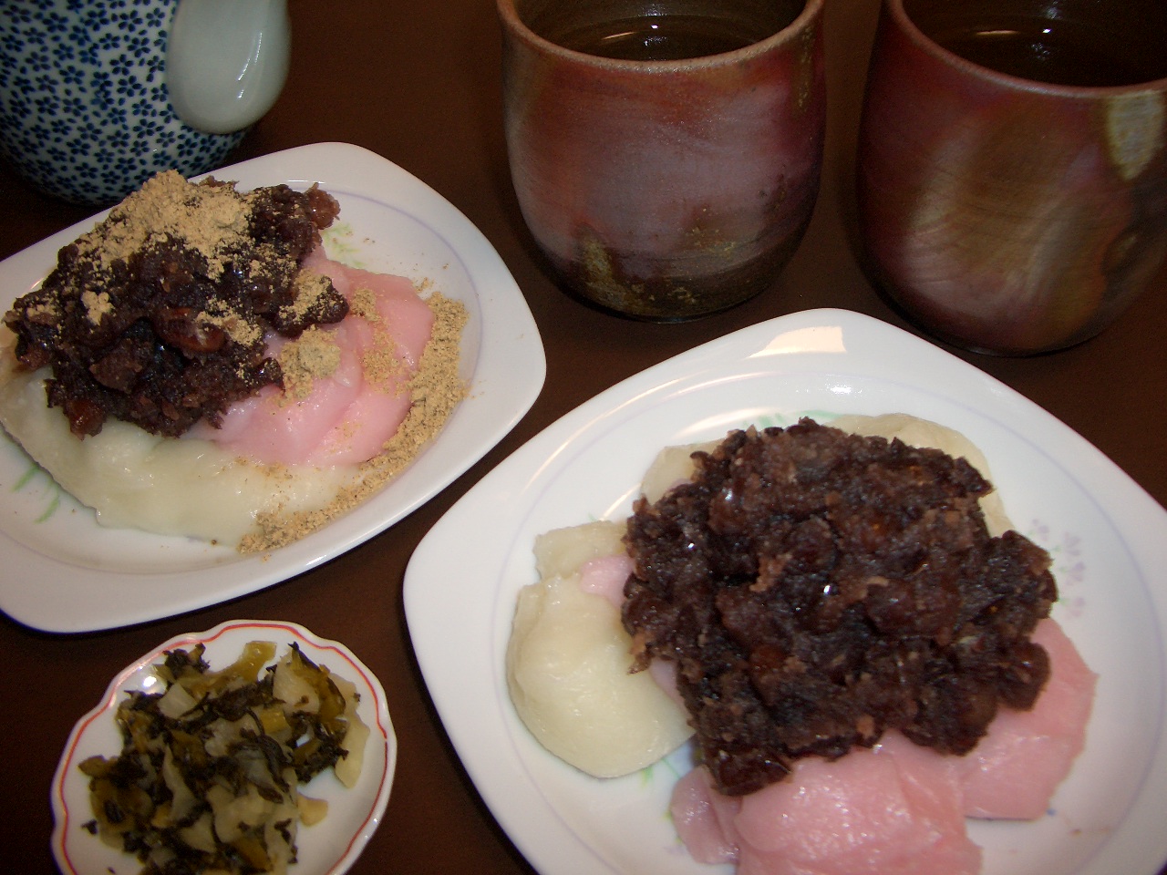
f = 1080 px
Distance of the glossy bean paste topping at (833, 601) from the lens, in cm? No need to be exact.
Roughly 20 centimetres from the viewpoint.
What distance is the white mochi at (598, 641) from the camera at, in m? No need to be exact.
Roughly 0.22 metres.
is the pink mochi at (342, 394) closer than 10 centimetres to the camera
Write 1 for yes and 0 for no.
0
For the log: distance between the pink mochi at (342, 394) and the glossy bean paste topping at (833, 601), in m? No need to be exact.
Around 0.14 metres, point to point.
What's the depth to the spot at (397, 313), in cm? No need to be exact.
Close to 30 centimetres.
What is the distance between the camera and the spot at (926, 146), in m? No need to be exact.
I'd say 0.25 metres.
